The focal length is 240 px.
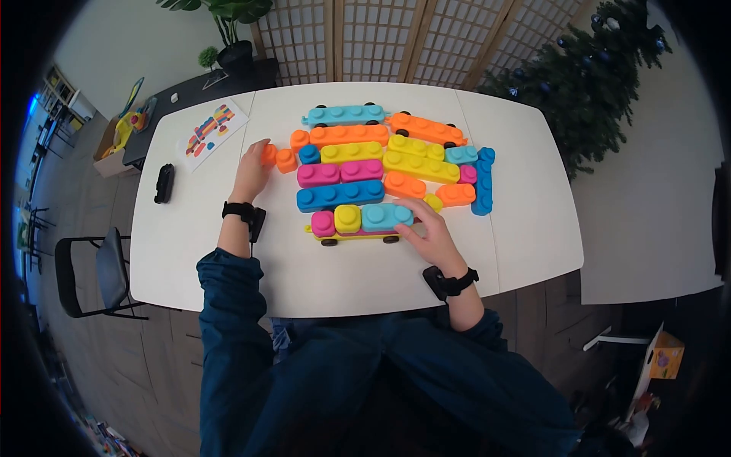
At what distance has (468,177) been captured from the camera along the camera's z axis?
19.70 inches

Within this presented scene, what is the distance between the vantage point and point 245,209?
375 millimetres

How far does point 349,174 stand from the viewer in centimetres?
47.1

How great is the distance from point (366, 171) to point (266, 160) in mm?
213

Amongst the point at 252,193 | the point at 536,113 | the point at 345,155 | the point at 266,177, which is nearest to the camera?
the point at 252,193

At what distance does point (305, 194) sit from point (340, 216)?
118mm

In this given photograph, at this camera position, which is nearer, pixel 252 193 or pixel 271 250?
pixel 252 193

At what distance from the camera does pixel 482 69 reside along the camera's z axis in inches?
40.57

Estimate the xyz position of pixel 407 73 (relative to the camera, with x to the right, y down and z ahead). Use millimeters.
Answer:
(200, -826, 1108)

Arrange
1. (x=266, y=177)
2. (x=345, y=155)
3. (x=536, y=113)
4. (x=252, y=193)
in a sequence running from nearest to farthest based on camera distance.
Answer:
(x=252, y=193), (x=266, y=177), (x=345, y=155), (x=536, y=113)

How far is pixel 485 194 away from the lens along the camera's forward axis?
487 mm

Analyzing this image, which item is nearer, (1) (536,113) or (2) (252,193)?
(2) (252,193)

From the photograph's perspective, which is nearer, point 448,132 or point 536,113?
point 448,132

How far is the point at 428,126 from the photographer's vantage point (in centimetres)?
51.1

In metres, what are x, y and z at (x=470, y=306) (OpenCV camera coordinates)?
(0.172, 0.148, 0.368)

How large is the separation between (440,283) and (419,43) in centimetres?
112.6

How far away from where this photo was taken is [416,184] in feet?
1.545

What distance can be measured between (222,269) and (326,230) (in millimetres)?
193

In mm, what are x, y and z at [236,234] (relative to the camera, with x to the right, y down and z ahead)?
(-225, 22, 342)

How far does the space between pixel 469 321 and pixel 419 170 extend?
1.047 feet

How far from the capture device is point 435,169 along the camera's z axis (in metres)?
0.489

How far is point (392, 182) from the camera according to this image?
1.550 ft

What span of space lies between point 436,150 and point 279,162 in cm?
34.9
